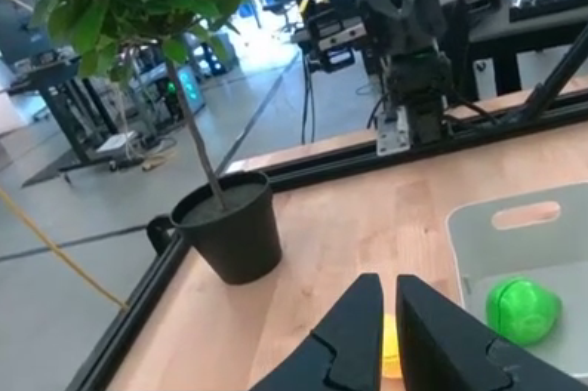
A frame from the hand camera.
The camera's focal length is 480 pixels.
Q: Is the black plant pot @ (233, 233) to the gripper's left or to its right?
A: left
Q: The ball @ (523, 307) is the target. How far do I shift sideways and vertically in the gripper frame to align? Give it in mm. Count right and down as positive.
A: [123, 133]
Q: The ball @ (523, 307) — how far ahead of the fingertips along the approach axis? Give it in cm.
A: 22.1
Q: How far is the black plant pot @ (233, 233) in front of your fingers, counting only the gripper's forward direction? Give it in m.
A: 0.380
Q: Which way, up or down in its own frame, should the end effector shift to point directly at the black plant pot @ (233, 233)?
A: down
